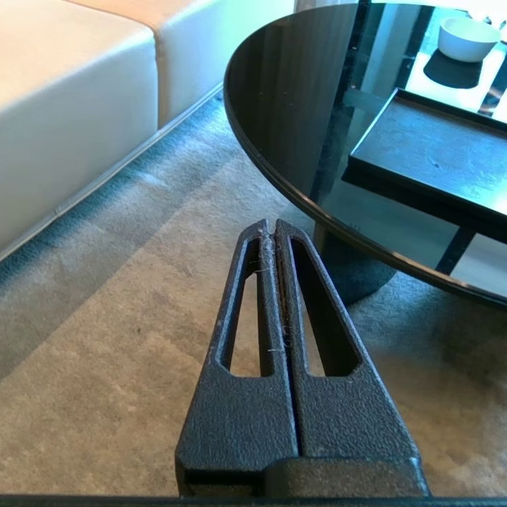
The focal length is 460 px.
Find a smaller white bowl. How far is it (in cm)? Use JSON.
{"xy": [468, 37], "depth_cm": 95.1}
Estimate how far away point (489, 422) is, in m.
0.858
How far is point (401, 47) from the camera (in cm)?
94.0
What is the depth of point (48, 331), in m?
0.937
